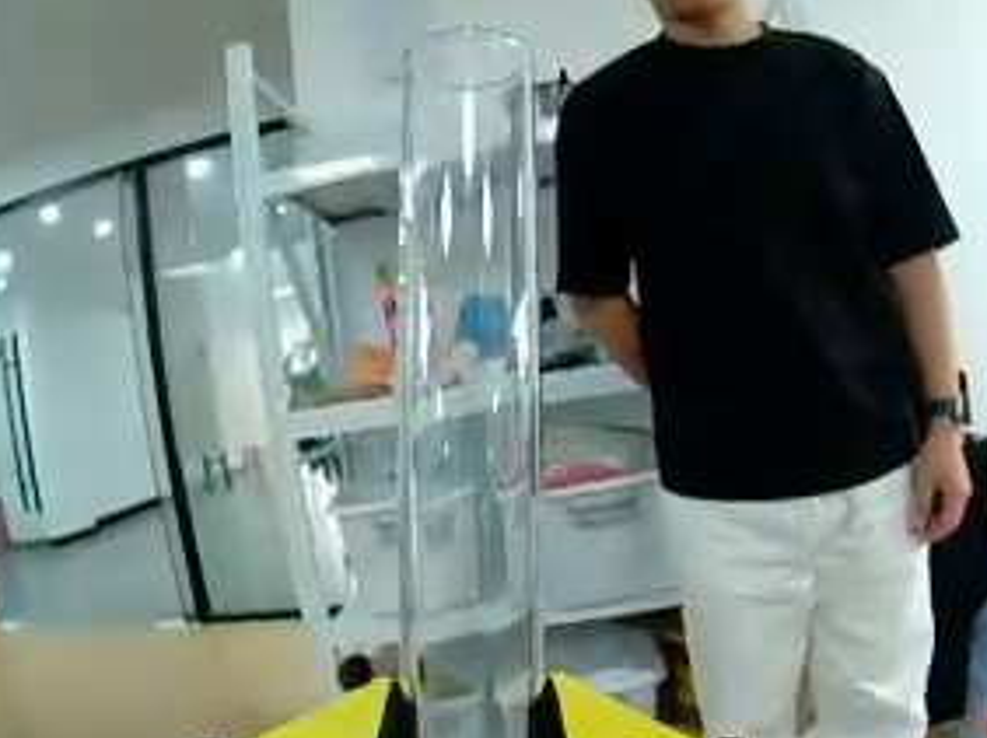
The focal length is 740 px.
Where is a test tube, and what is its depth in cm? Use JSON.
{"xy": [463, 134], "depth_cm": 11.3}
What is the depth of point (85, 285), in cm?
344.8
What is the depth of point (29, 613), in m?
3.637
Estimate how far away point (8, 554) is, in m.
3.862
